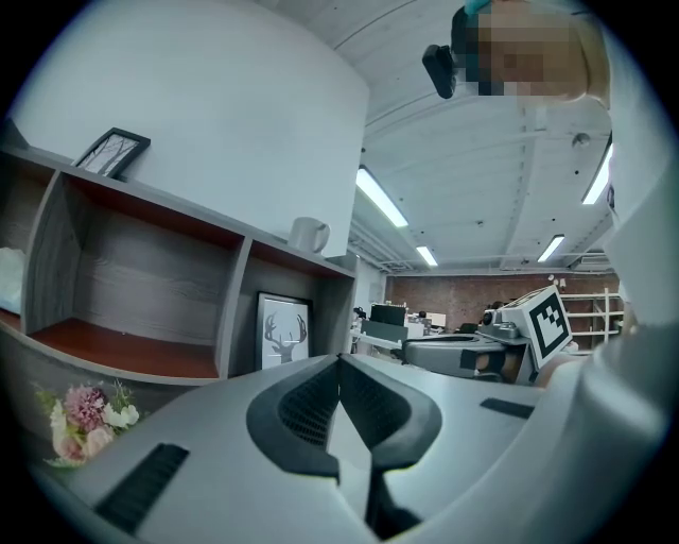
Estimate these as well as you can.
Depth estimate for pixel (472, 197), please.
Approximately 180.0 centimeters.
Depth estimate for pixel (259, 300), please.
Approximately 32.8 centimeters.
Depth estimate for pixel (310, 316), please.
Approximately 42.1 centimeters.
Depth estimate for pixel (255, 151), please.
Approximately 32.3 centimeters.
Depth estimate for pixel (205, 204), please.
Approximately 25.6 centimeters.
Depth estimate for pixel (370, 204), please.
Approximately 254.7 centimeters.
